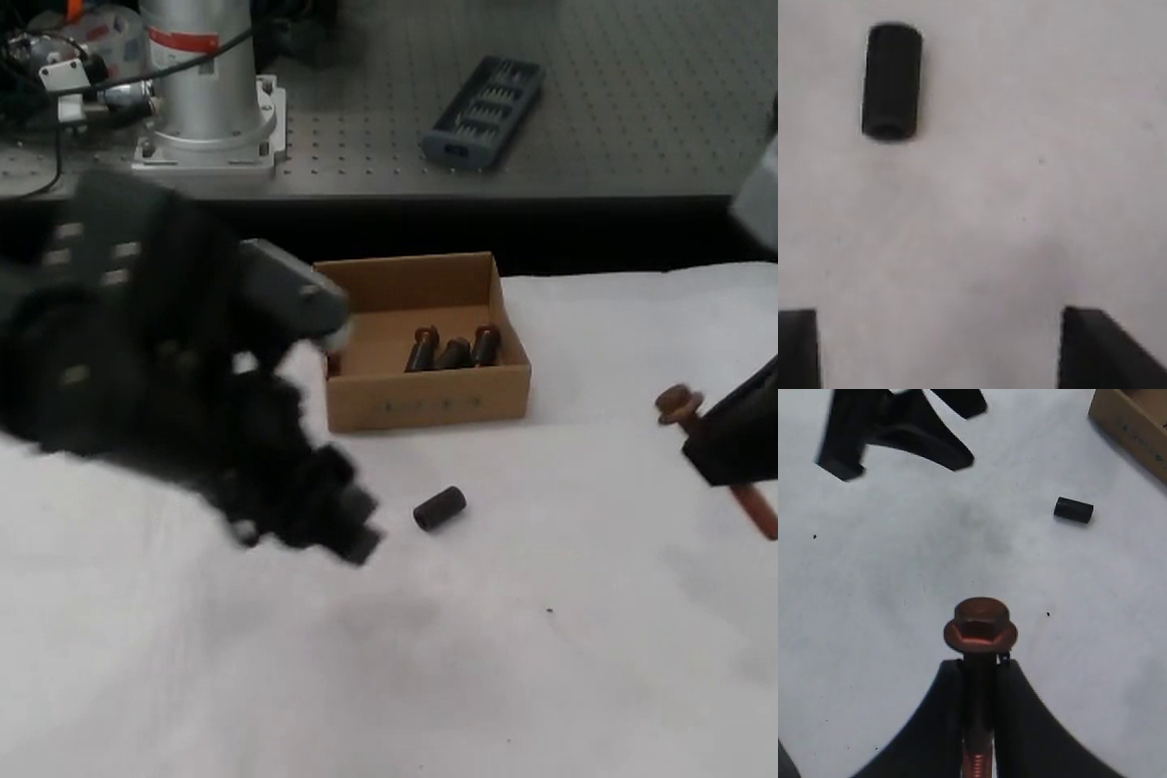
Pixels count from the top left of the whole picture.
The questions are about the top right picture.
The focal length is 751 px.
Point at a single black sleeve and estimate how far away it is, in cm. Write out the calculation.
Pixel: (893, 82)
Opposite edges: (888, 142), (896, 24)
Span in the image = √((896 - 888)² + (142 - 24)²) = 118 px
Actual span ≈ 3.9 cm
Distance = focal length × actual span / span in the image = 751 × 3.9 / 118 = 24.8 cm
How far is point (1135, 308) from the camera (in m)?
0.230
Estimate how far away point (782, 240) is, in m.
0.234
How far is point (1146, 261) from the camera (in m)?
0.235
